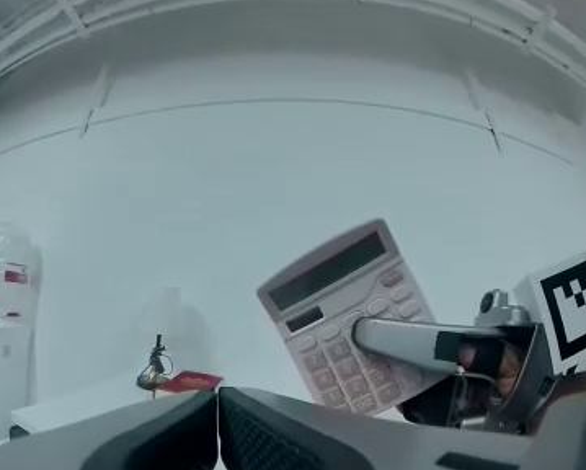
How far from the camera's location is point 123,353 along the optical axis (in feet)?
2.626

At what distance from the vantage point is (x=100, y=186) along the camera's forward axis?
106.8 cm

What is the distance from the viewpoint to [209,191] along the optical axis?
3.591ft

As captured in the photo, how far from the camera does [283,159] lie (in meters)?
1.182

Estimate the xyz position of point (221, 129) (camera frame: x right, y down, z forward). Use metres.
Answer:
(-0.345, -0.562, 1.228)

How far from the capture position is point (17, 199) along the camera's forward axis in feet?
3.282

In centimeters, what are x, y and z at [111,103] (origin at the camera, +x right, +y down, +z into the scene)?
(-112.4, -95.1, 128.4)

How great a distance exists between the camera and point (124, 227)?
100.0cm

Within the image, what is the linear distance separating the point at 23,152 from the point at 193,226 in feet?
5.490

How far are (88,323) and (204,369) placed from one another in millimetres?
616

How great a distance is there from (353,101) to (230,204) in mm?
903

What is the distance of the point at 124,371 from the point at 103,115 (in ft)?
5.214

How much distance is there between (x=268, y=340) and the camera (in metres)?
0.894

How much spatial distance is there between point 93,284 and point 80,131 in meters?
1.108

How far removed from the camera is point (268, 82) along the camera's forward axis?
4.520 ft

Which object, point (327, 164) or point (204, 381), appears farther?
point (327, 164)

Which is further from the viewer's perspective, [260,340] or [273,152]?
[273,152]

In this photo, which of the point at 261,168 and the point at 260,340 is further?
the point at 261,168

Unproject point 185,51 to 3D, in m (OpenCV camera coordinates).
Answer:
(-0.656, -1.352, 1.479)

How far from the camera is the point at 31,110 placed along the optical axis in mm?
1262

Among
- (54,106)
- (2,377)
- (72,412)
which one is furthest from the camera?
(54,106)

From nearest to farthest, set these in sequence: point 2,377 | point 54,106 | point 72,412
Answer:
point 72,412 < point 2,377 < point 54,106

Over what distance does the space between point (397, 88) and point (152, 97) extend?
4.829ft
